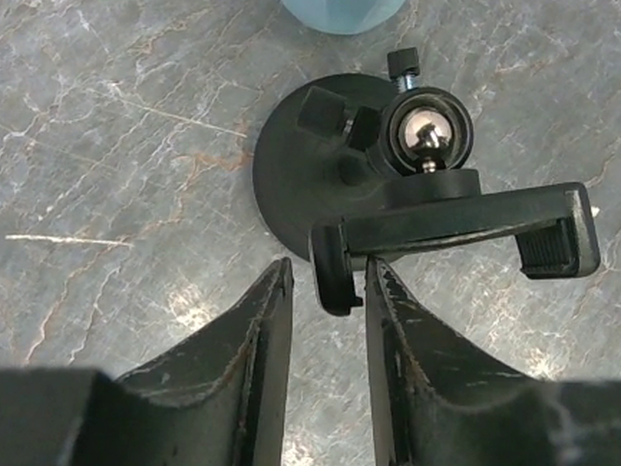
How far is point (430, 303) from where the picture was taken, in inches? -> 13.1
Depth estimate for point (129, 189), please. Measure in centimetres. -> 32.1
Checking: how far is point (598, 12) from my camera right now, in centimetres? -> 33.1
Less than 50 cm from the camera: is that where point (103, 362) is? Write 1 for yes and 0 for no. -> 1
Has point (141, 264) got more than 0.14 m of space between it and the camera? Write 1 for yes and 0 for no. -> 1
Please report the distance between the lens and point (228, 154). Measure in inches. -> 12.7
